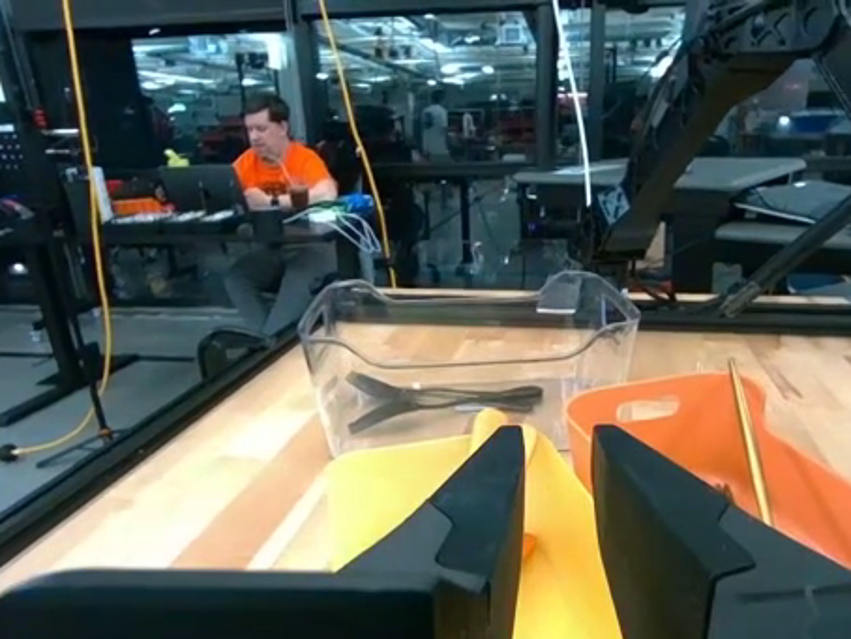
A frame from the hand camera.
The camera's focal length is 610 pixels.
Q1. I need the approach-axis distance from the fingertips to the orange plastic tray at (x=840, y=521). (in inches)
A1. 7.4

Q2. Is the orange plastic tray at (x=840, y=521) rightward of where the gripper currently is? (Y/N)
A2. Y

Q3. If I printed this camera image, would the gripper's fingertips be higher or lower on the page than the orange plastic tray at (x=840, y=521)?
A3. higher

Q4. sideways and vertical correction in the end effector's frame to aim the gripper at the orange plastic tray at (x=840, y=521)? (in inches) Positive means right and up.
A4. (7.1, -6.1)

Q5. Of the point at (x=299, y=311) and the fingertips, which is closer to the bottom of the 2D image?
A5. the fingertips

